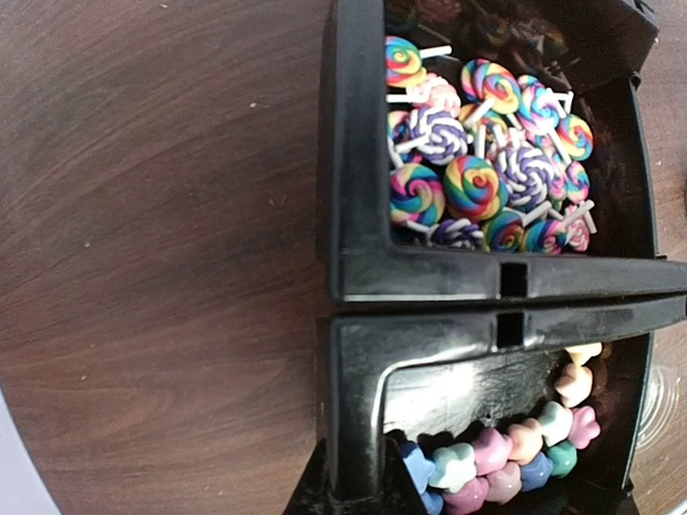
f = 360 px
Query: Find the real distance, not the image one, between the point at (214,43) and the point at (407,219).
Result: ~16.2 centimetres
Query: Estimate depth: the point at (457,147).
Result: ~13.3 centimetres
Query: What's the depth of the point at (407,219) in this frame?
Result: ~12.8 centimetres
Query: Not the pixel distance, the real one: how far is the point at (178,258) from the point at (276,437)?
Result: ~11.3 centimetres
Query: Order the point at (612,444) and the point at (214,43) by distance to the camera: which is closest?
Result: the point at (612,444)
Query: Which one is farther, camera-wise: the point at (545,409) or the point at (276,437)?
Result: the point at (276,437)
